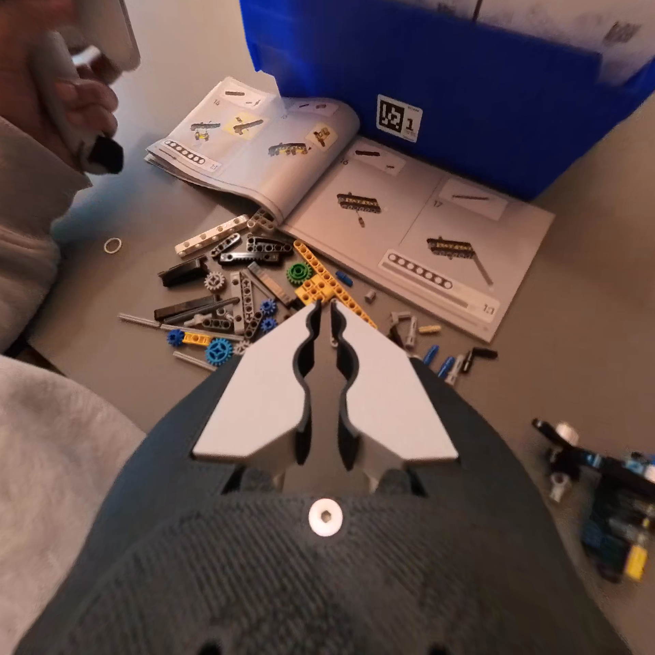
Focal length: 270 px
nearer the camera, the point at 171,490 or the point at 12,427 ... The point at 171,490.
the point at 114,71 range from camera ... 24.1 centimetres.
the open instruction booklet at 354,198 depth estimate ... 24.0 centimetres.
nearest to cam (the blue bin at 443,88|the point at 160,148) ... The blue bin at 443,88.
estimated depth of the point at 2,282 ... 20.8 centimetres.
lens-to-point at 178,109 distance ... 29.9 centimetres.
